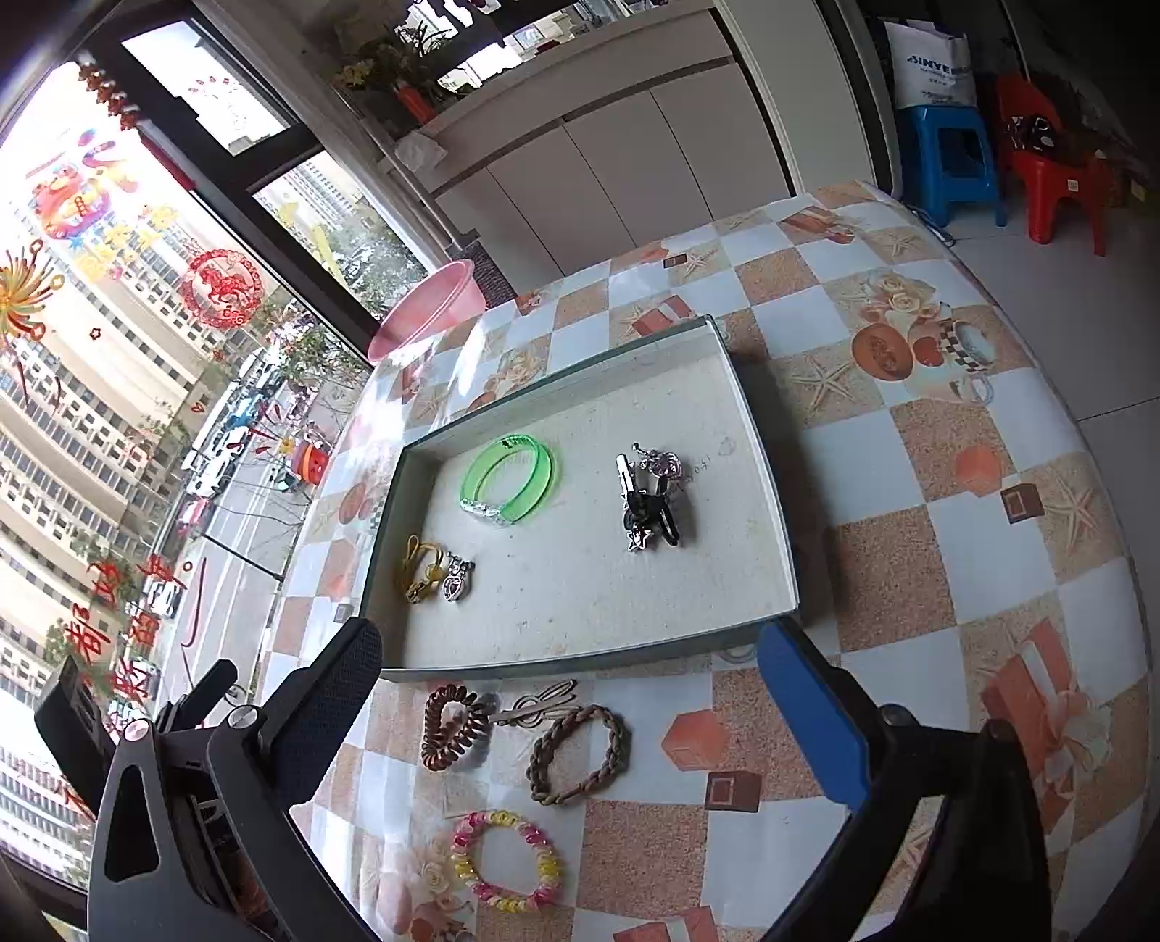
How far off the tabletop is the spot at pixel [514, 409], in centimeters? 2.0 cm.
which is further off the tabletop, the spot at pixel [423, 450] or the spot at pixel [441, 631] The spot at pixel [423, 450].
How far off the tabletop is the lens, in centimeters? 22.0 cm.
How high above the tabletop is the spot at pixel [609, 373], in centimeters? 1.7 cm.
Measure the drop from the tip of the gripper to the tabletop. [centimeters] 10.9 cm.
